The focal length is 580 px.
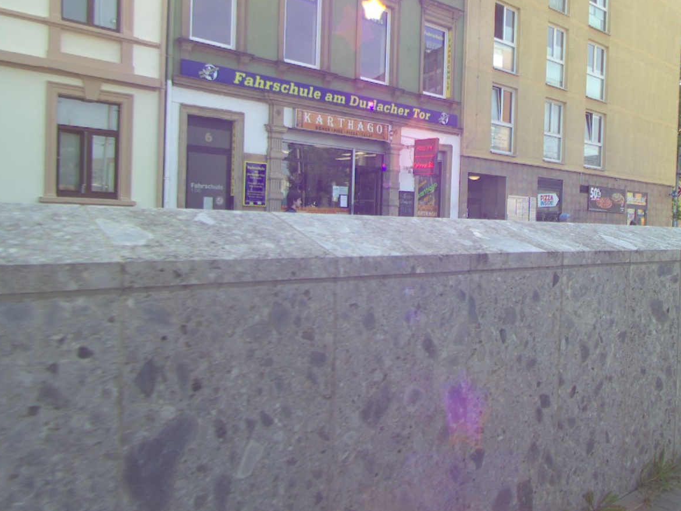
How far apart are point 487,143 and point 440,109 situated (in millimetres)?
2265

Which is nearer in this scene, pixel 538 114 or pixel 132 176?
pixel 132 176

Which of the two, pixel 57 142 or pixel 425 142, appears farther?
pixel 425 142

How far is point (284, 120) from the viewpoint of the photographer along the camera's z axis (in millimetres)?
14219

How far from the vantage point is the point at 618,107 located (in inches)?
909

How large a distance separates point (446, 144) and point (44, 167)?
10.9 meters

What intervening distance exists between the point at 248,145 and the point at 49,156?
414cm

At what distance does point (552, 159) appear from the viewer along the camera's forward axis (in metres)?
20.5

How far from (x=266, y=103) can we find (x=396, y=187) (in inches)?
177

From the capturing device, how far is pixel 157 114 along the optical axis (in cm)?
1256

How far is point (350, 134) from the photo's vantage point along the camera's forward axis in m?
15.5

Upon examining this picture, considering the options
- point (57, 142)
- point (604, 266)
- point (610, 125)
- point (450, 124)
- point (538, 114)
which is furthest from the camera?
point (610, 125)

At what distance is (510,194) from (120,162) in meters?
12.6

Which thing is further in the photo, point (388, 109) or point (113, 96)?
point (388, 109)

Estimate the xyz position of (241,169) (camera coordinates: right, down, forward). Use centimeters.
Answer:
(-230, -195, 1372)

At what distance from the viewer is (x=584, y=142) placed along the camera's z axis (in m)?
21.7

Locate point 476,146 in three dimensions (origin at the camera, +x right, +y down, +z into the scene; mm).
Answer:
(4407, -3357, 18141)

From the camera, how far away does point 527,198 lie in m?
19.7

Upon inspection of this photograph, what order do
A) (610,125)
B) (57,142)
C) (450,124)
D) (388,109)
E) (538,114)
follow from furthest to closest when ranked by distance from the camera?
(610,125)
(538,114)
(450,124)
(388,109)
(57,142)

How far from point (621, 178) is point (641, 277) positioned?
23585 millimetres

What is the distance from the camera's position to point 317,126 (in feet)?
48.0

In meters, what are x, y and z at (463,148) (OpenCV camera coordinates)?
(3.90, -3.24, 17.80)

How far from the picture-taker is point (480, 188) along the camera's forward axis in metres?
20.8
